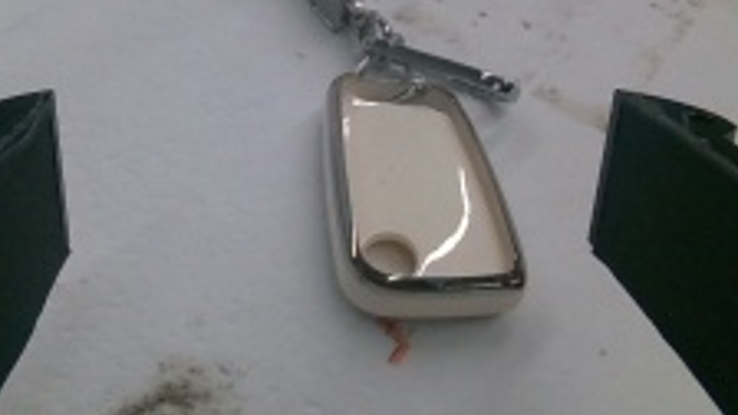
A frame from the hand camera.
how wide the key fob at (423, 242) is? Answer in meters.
0.040 meters, roughly.
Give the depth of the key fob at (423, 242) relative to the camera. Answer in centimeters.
I'd estimate 16.0 centimeters.
